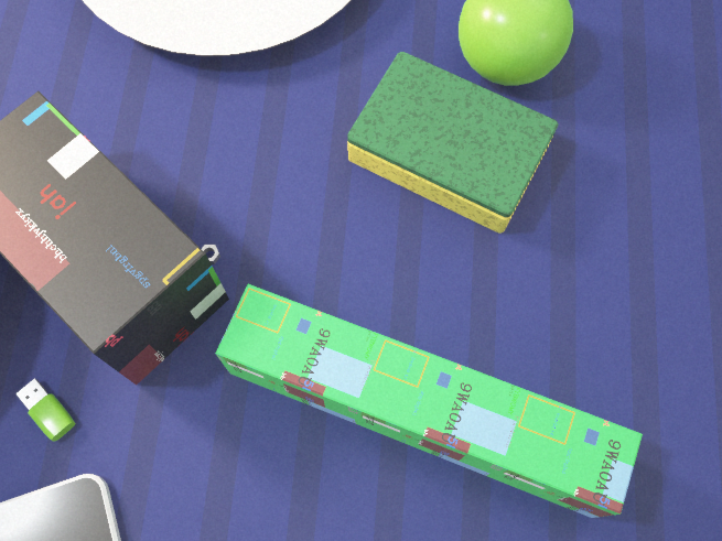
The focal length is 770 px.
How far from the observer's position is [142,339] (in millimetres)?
363

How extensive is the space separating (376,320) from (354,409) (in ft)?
0.23

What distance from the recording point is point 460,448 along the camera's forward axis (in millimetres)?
343

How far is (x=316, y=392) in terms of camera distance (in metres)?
0.35

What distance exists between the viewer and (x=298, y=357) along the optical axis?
1.171 feet

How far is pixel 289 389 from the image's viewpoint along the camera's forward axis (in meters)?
0.37

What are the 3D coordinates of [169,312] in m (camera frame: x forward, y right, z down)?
(0.364, -0.091, 0.020)

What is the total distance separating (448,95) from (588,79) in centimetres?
9.6

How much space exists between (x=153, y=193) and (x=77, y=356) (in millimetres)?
100

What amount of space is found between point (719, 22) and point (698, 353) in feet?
0.69

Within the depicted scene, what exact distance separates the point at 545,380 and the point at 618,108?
17.1 cm

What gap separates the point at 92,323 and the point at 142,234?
4.7cm

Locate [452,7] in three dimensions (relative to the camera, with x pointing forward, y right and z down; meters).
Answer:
(0.480, 0.057, -0.163)

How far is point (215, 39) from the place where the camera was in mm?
453

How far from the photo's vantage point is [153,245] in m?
0.35

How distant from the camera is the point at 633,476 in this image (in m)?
0.38

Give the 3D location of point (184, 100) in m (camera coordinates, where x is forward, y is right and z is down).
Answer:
(0.457, -0.105, -0.101)

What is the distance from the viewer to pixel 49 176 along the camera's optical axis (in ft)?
1.19
